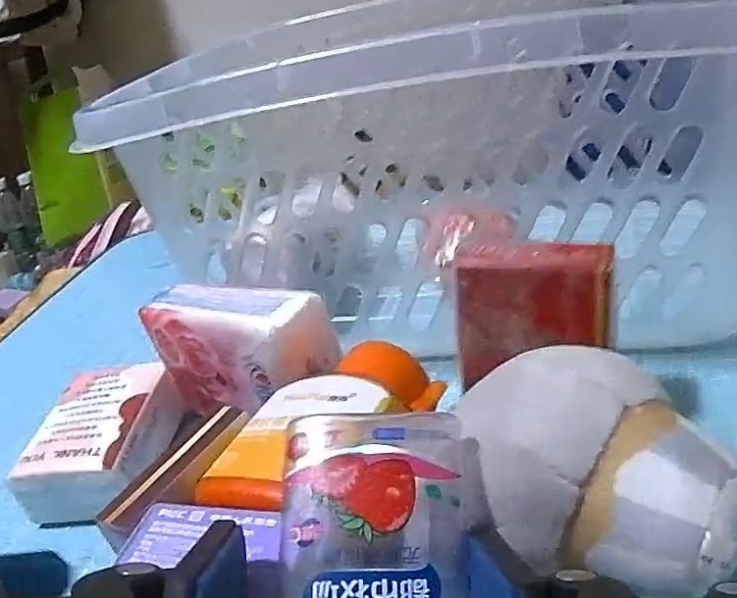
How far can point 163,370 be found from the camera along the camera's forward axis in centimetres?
28.5

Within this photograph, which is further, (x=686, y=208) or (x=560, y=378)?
(x=686, y=208)

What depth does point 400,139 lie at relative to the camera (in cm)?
23.7

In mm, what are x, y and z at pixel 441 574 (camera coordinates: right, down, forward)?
(13, 48, 121)

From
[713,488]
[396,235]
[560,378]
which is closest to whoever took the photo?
[713,488]

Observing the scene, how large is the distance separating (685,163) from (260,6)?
1046 millimetres

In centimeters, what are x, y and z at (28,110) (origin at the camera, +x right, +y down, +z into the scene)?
(-58.4, -33.9, 114.7)

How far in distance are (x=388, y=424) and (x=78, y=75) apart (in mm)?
1174

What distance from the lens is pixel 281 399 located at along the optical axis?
8.53 inches

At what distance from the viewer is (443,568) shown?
0.398 ft

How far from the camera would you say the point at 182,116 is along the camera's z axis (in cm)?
24.0

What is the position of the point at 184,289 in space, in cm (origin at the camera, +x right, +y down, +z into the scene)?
(-6.9, -0.4, 27.2)

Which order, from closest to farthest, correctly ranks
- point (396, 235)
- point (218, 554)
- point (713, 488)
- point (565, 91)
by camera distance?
point (218, 554) < point (713, 488) < point (565, 91) < point (396, 235)

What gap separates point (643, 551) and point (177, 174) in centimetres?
20.8

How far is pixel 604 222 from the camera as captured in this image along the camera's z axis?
0.780 feet

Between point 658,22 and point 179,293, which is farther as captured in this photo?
point 179,293

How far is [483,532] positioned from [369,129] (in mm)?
149

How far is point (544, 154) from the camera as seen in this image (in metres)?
0.228

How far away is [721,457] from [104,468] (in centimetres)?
19.1

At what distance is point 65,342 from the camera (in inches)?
15.66

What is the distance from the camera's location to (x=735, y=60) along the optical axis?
0.638 feet

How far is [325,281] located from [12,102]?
1368 millimetres
